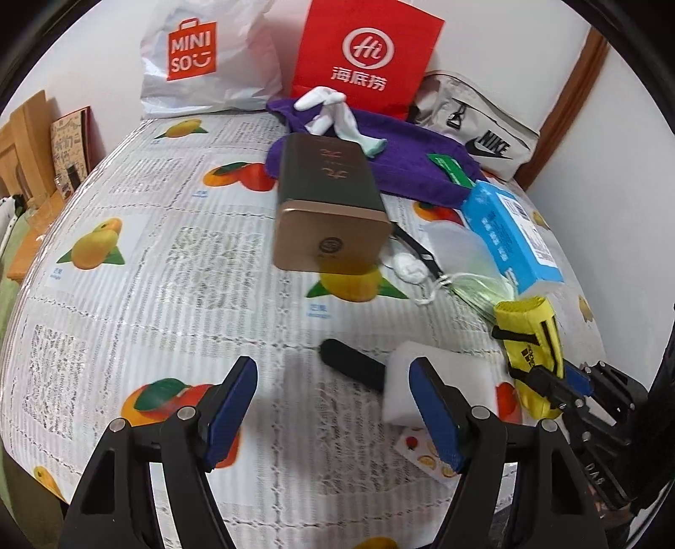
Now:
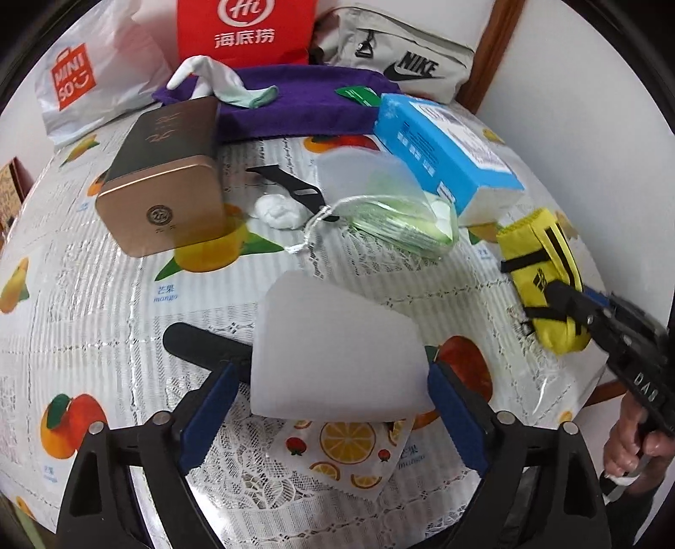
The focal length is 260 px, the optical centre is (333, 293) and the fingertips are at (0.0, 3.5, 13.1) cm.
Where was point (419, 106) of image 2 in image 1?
[503, 199]
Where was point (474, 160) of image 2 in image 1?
[537, 256]
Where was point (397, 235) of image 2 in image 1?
[482, 305]
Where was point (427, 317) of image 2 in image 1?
[492, 366]
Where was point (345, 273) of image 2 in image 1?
[447, 326]
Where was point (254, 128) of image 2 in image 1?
[379, 182]
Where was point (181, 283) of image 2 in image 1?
[332, 306]
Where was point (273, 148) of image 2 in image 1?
[390, 203]
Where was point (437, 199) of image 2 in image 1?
[507, 282]
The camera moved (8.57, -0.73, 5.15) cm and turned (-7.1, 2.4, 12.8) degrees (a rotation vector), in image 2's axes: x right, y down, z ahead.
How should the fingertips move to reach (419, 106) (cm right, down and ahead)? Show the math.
In image 1: (503, 199)
Lens distortion: too large to triangulate
Depth ≈ 20.8 cm
Right of the camera ≈ 9.0 cm
Down from the camera ≈ -19.6 cm
Offset = (right, down, depth) - fingertips = (9.0, -19.6, 20.8) - (0.0, 3.5, 13.1) = (9.0, -23.1, 7.7) cm
Between the fingers? no
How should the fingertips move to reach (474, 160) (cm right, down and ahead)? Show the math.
In image 1: (537, 256)
Lens distortion: too large to triangulate
Depth ≈ 17.4 cm
Right of the camera ≈ 12.0 cm
Down from the camera ≈ -11.2 cm
Offset = (right, down, depth) - fingertips = (12.0, -11.2, 17.4) - (0.0, 3.5, 13.1) = (12.0, -14.7, 4.3) cm
Between the fingers? no
